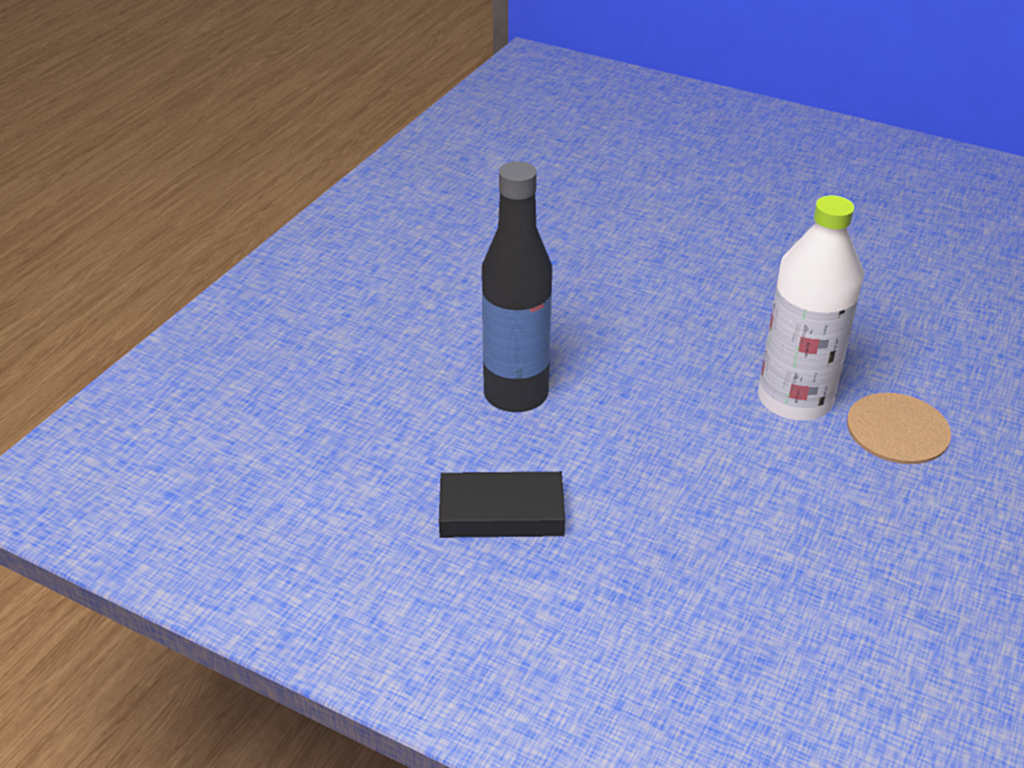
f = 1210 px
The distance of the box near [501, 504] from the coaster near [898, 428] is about 14.4 inches.
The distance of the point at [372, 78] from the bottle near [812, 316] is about 82.9 inches.
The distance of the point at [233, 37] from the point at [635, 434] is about 93.0 inches.
